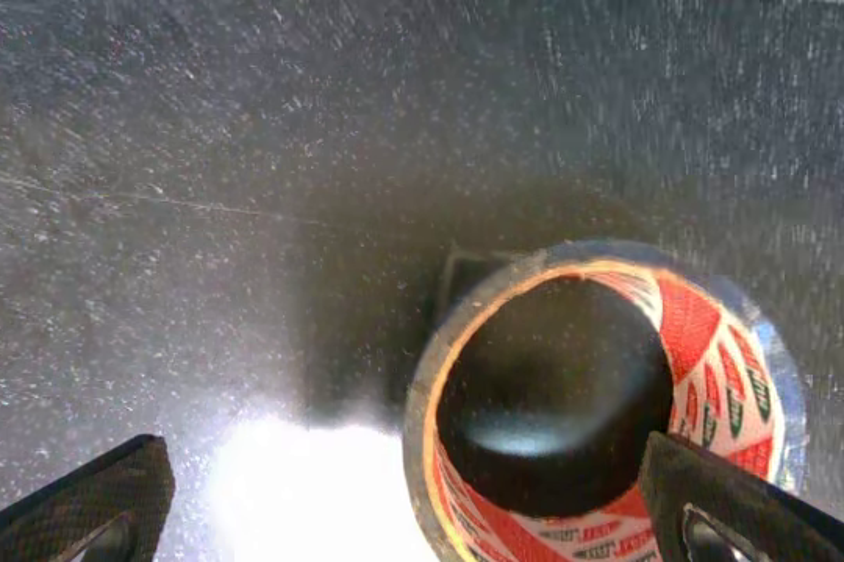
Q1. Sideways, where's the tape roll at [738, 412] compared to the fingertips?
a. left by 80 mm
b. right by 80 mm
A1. b

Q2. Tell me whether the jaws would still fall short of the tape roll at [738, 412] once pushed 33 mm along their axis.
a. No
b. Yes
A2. a

